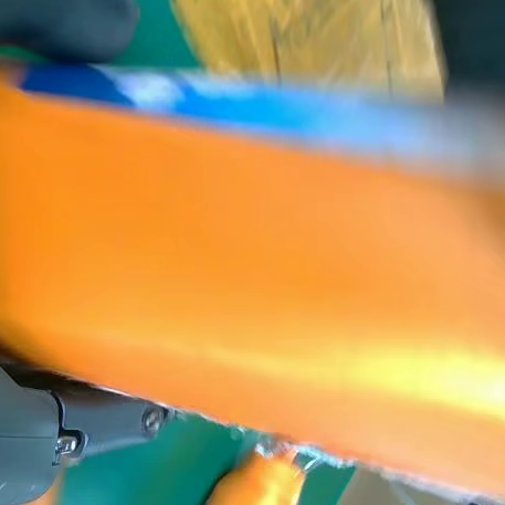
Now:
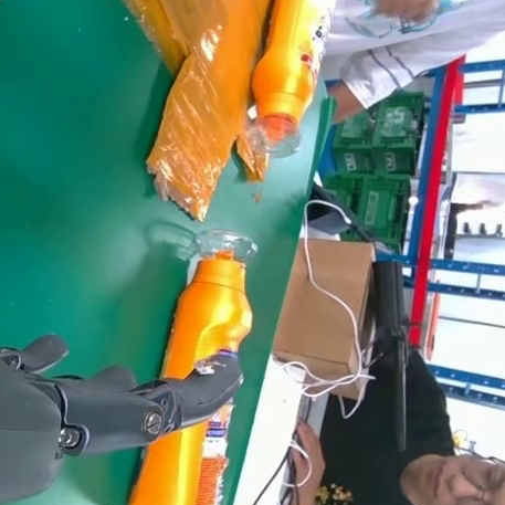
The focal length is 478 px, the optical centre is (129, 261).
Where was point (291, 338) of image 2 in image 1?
out of view
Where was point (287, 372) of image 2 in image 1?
out of view
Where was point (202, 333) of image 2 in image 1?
out of view
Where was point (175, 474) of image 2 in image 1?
out of view
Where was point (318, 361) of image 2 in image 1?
out of view
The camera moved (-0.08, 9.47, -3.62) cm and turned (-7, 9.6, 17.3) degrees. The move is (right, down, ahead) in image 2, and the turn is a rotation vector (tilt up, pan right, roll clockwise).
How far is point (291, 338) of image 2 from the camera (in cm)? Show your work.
Match in image 1: out of view, so can't triangulate
Depth ~ 72.5 cm
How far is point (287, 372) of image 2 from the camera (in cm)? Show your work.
Match in image 1: out of view, so can't triangulate
Depth ~ 73.7 cm
